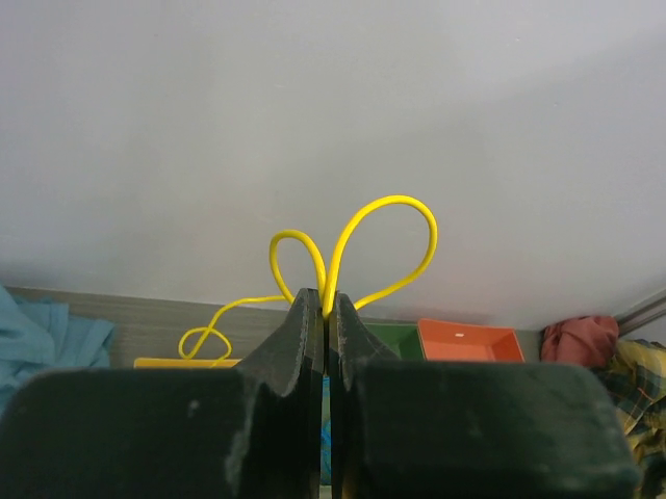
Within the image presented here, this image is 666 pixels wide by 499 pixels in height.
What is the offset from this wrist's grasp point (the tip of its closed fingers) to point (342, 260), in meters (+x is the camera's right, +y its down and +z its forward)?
(0.015, -0.007, 0.366)

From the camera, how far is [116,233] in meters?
0.434

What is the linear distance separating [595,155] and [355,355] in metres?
0.434

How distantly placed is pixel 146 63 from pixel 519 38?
0.278 m

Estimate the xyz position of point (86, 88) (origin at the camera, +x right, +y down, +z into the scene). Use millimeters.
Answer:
(-185, -122, 303)

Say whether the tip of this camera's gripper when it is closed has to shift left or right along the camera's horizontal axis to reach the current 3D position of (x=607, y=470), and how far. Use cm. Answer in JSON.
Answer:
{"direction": "right", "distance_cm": 2.3}

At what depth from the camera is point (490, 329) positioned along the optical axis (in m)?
0.652

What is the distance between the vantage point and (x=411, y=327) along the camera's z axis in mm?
595

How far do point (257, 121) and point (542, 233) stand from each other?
0.378m

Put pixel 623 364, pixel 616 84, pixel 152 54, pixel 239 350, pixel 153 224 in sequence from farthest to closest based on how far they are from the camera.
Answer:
pixel 623 364
pixel 239 350
pixel 153 224
pixel 616 84
pixel 152 54

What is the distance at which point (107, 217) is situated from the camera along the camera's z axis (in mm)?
414

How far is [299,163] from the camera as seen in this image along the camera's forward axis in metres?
0.383

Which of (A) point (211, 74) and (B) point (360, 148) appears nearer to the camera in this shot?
(A) point (211, 74)

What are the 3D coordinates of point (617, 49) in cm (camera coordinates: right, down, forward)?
(22.6, -16.1, 32.2)

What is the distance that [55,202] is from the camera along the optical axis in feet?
1.279

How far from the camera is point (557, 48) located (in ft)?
1.036

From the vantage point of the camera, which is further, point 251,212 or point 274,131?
point 251,212

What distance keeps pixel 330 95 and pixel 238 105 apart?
2.92 inches

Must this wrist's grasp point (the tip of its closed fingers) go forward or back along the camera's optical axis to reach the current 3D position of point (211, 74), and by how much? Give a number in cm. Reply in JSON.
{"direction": "forward", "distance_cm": 15.4}

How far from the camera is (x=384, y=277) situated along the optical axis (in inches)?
21.87

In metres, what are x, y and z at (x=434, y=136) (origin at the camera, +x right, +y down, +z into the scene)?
(0.092, -0.105, 0.372)

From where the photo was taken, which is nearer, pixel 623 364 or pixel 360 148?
pixel 360 148

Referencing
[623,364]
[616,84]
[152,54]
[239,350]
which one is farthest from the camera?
[623,364]

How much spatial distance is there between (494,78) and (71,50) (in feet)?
1.041

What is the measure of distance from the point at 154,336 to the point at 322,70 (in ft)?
1.274

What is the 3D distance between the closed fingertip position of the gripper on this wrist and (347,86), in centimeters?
23.0

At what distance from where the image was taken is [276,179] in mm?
394
